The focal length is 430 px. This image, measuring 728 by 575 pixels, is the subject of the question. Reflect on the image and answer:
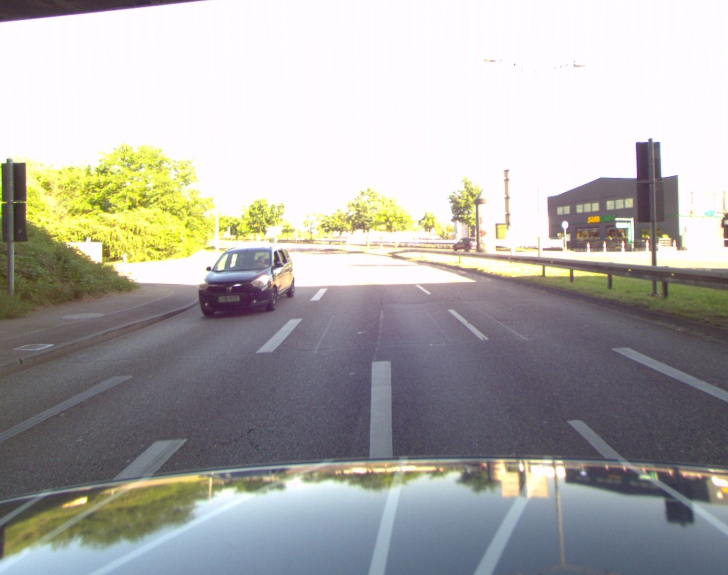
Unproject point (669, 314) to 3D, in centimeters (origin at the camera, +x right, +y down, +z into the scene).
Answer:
(558, 49, 731)

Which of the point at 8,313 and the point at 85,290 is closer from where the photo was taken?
the point at 8,313

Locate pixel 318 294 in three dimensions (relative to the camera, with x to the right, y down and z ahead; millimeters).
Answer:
(-1419, 182, 14910)

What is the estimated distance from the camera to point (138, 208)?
55879 mm

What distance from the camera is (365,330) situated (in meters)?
8.38

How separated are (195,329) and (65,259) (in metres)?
7.60

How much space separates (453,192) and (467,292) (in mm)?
42787

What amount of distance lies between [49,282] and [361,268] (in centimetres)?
1860

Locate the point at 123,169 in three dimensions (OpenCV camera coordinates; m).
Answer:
(-28.59, -14.58, 53.64)

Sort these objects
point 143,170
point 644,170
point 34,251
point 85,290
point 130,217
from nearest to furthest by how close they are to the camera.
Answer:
point 644,170 < point 85,290 < point 34,251 < point 130,217 < point 143,170

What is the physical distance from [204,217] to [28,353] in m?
54.9

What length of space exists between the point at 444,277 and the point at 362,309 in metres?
8.44

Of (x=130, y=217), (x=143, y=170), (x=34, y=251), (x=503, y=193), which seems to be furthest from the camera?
(x=143, y=170)

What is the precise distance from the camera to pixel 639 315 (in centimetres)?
758

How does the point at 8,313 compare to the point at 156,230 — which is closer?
the point at 8,313

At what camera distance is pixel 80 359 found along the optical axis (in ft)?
25.1

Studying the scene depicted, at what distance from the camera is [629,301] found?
8.92 m

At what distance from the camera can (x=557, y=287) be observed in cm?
1199

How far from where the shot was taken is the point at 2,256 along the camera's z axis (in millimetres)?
12874

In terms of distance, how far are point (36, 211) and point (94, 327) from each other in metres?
46.6

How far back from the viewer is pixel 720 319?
6578 millimetres

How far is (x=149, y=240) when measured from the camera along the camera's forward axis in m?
46.0
